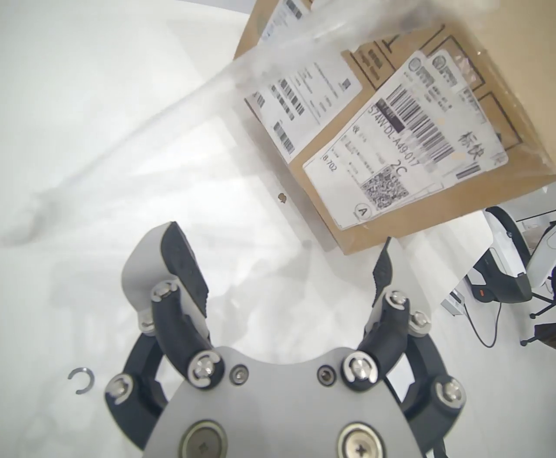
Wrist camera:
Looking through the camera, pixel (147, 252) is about 9 cm away.
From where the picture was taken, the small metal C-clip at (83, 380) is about 14 cm away.
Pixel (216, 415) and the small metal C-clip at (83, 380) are 17 cm apart.
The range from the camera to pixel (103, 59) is 21 cm.
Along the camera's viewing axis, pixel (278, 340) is 21 cm out.
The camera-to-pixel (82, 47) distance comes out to 21 cm.
